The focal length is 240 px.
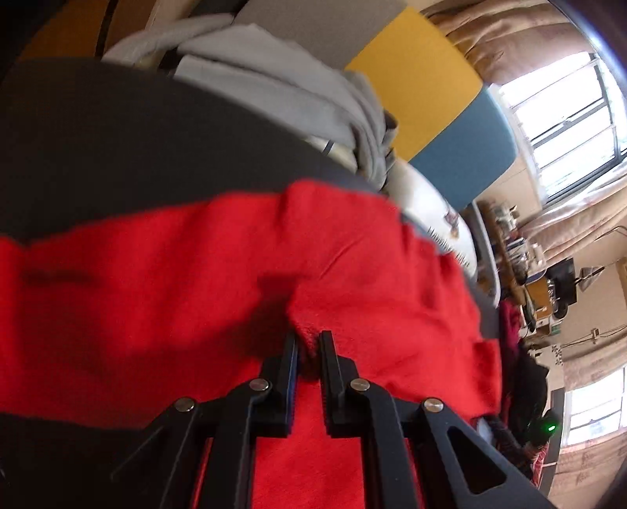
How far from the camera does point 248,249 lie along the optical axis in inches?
5.74

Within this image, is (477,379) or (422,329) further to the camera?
(477,379)

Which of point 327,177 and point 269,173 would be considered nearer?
point 269,173

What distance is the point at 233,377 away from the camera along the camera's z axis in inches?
4.61

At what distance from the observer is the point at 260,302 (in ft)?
0.456

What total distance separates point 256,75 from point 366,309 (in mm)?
465

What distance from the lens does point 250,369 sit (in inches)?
4.78

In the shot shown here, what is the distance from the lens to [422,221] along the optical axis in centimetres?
58.9

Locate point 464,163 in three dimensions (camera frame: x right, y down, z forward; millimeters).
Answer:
(584, -409, 699)

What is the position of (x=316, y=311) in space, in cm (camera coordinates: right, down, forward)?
(0.5, 2.5, 15.0)

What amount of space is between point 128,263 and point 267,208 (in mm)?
101

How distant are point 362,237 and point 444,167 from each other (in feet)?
2.545

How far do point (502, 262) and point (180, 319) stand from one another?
136.9 centimetres

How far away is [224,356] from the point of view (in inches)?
4.70

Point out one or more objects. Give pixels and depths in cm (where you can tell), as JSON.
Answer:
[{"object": "dark round table", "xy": [117, 148]}, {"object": "fuzzy red garment", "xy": [195, 274], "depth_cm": 12.1}]

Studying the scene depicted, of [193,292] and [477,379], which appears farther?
[477,379]

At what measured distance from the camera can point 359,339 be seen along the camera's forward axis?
6.41 inches

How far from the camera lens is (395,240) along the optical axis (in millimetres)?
239
